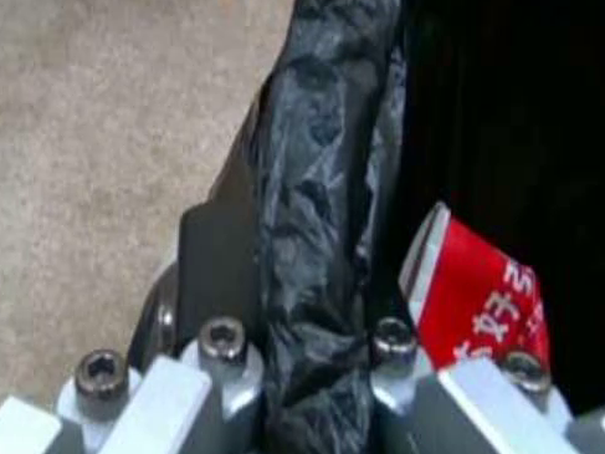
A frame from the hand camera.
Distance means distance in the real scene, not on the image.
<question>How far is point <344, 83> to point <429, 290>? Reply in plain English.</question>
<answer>approx 150 millimeters</answer>
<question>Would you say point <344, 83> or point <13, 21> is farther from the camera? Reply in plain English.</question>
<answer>Point <13, 21>, by depth.</answer>
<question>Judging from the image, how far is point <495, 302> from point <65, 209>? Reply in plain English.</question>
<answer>Roughly 394 millimeters.</answer>
